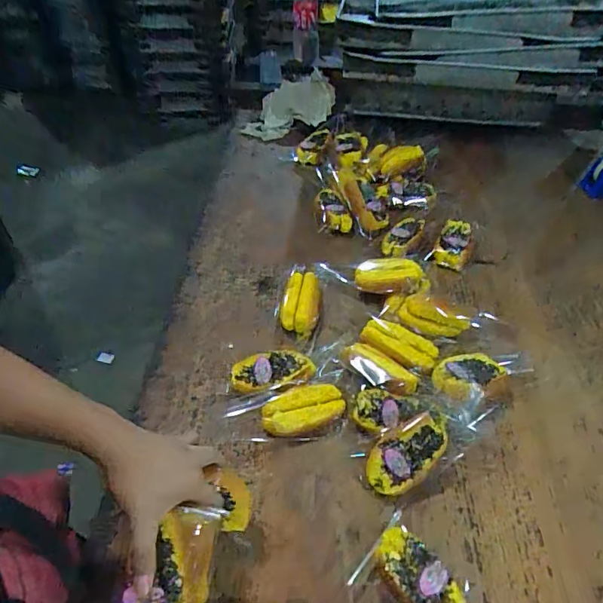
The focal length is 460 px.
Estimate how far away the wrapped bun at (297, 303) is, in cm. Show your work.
Opposite edges: (312, 271), (292, 332)
Actual size ≈ 11.6 cm
Apparent size = √((312 - 292)² + (332 - 271)²) = 64 px
Distance = focal length · actual size / apparent size = 460 · 11.6 / 64 = 83.4 cm
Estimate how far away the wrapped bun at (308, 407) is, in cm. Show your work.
Opposite edges: (261, 425), (342, 395)
Actual size ≈ 12.7 cm
Apparent size = √((342 - 261)² + (425 - 395)²) = 86 px
Distance = focal length · actual size / apparent size = 460 · 12.7 / 86 = 67.9 cm
